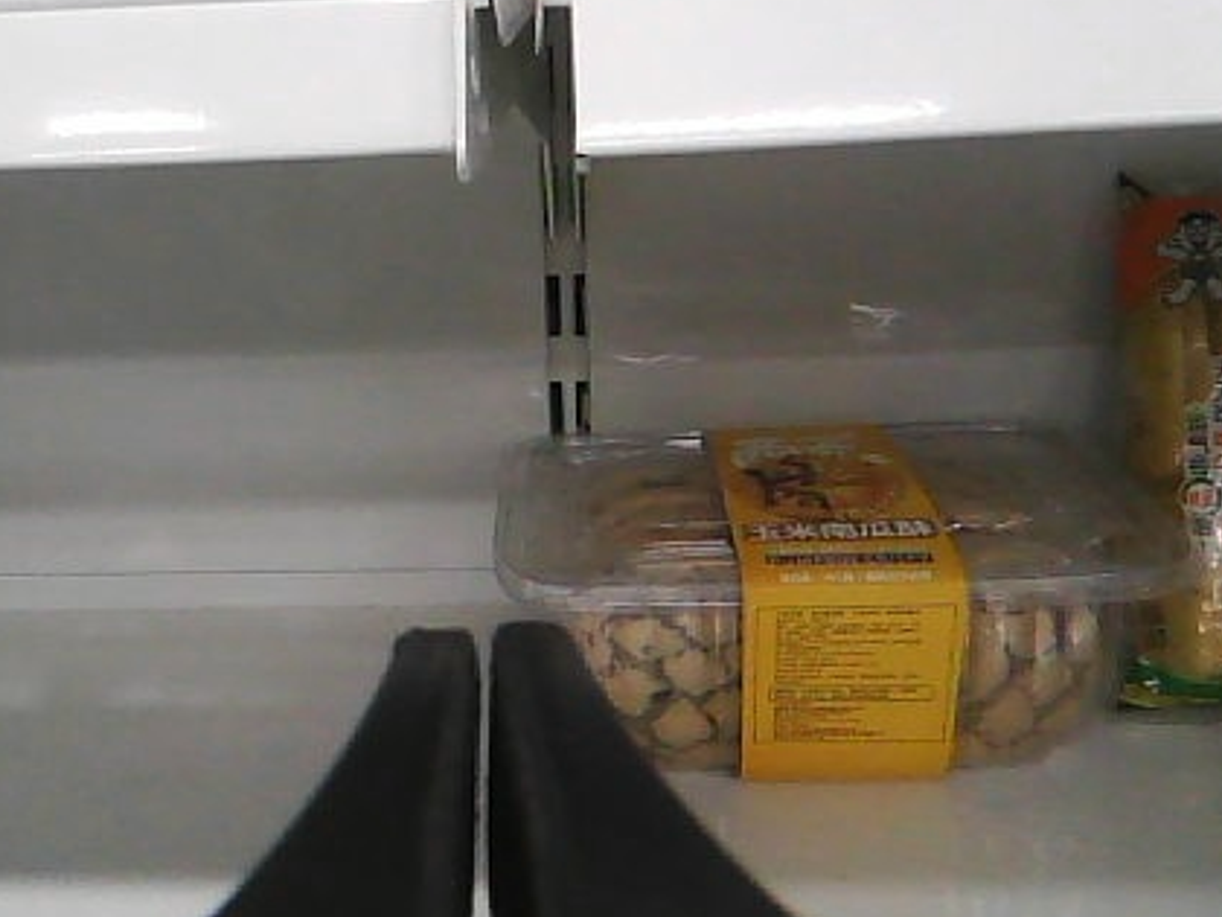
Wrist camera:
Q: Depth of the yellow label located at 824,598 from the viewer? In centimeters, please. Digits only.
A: 48.0
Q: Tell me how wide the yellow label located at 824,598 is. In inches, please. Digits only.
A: 2.9
